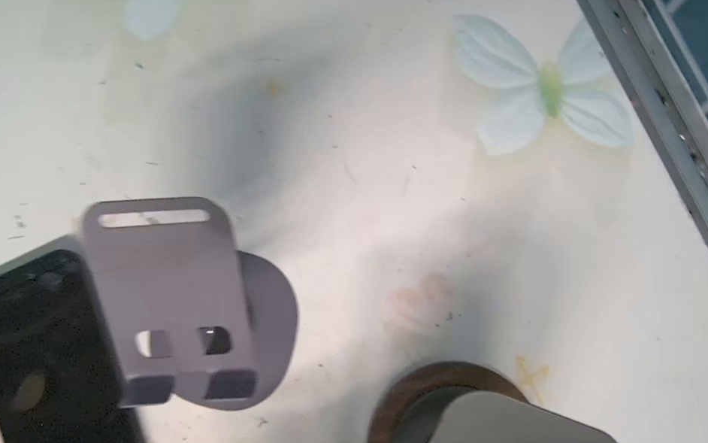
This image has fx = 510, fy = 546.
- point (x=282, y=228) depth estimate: 0.29 meters
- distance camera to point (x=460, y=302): 0.29 meters
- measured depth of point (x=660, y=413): 0.28 meters
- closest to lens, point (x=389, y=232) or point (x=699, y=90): point (x=389, y=232)
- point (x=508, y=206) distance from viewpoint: 0.30 meters
